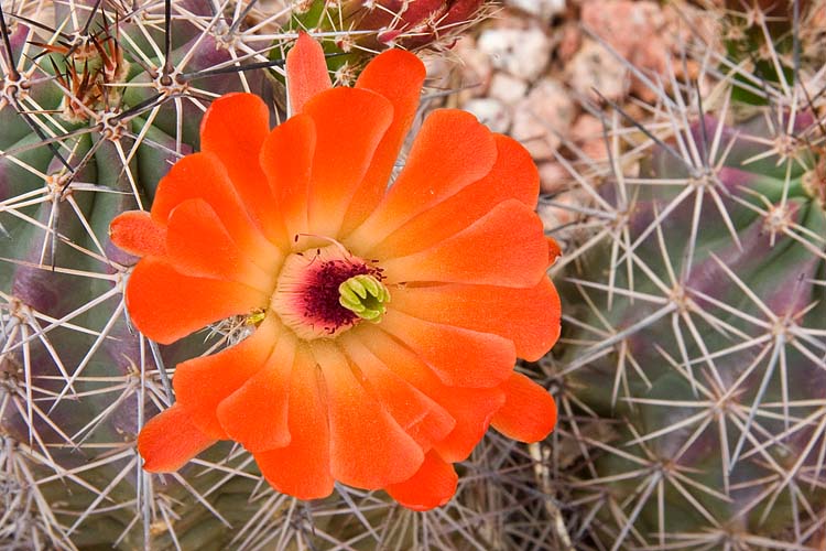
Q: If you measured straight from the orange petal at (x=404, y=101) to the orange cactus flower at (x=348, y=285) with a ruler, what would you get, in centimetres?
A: about 2.6 centimetres
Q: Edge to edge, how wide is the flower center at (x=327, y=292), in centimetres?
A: about 1.6 centimetres
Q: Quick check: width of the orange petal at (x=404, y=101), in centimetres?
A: about 0.9 centimetres
